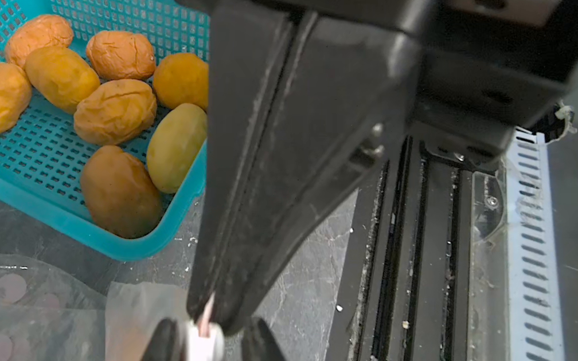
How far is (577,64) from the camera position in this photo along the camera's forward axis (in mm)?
87

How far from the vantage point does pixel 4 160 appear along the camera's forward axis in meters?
0.37

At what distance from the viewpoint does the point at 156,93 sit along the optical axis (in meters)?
0.40

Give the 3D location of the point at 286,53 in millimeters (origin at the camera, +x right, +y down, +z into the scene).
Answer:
(-1, -27, 85)

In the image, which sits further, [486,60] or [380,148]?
[380,148]

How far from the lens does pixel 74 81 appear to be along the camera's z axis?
36.6 centimetres

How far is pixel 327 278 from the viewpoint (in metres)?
0.37

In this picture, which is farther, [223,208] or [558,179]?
[558,179]

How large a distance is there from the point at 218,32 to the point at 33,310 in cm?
33.7

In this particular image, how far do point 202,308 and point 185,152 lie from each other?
9.98 inches

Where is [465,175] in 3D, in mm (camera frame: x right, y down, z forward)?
(172, -8, 434)

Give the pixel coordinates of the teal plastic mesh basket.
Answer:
(34, 160)

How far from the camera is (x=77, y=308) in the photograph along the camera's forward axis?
322mm

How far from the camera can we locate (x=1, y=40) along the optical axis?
1.296 feet

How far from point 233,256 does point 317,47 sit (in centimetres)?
5.0

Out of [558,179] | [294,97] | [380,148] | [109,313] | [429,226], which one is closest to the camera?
[294,97]

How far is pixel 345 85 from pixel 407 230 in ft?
1.12

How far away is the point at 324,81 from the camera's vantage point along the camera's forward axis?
8.1 centimetres
